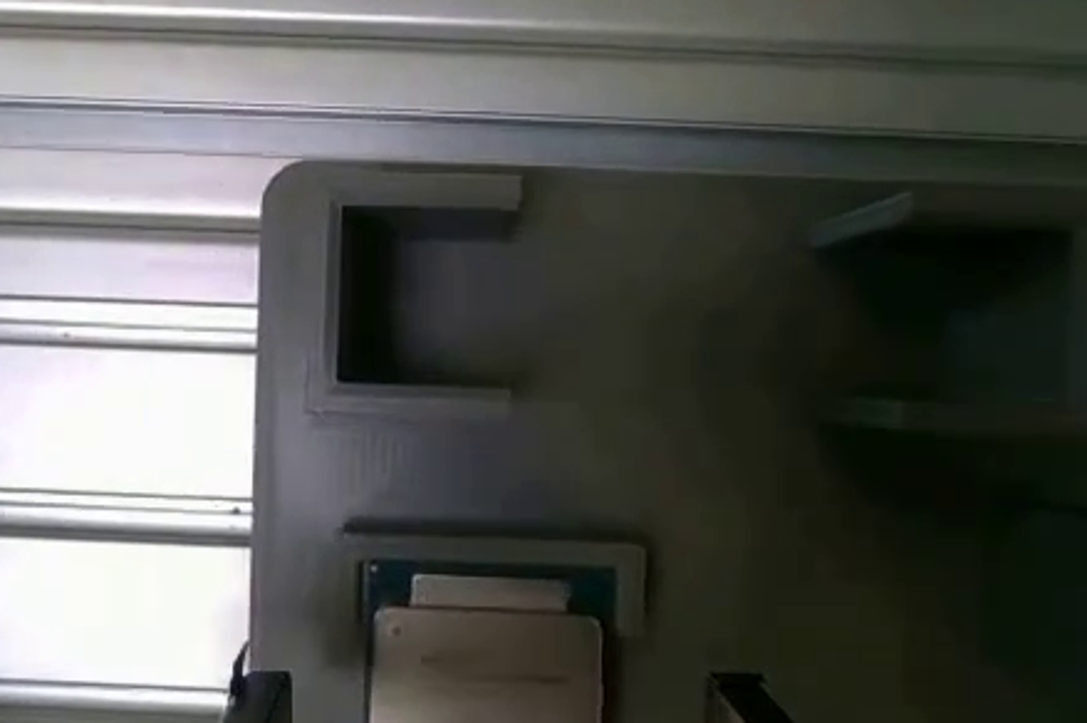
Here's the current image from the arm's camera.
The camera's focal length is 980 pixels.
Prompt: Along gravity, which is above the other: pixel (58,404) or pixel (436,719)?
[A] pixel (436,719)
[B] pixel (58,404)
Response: A

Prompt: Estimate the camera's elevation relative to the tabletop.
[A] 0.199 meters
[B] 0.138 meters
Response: A

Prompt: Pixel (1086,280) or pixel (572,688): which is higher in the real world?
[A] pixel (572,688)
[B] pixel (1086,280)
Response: B

